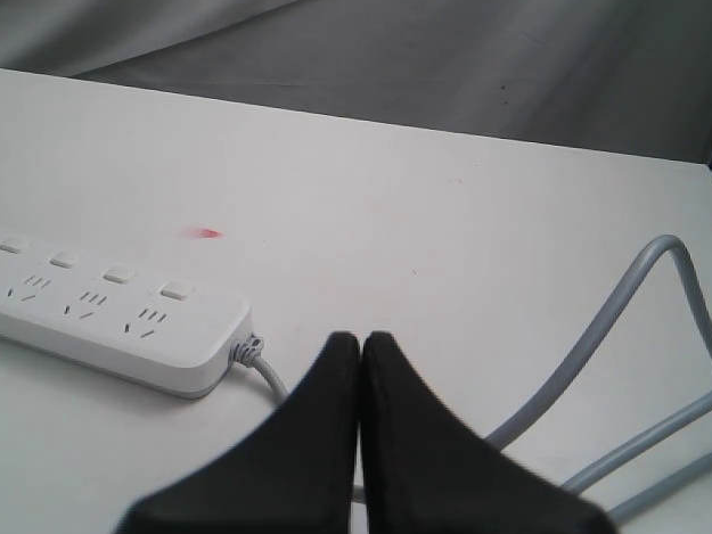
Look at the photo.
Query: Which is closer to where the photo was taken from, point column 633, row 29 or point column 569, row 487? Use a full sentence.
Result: The nearer to the camera, of point column 633, row 29 and point column 569, row 487, is point column 569, row 487.
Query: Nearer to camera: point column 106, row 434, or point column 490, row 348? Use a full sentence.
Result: Checking point column 106, row 434 against point column 490, row 348, the one with less depth is point column 106, row 434.
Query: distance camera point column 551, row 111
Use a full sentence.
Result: The depth of point column 551, row 111 is 120.3 cm.
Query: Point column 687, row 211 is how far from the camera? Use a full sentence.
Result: Seen from the camera, point column 687, row 211 lies at a depth of 55.6 cm.
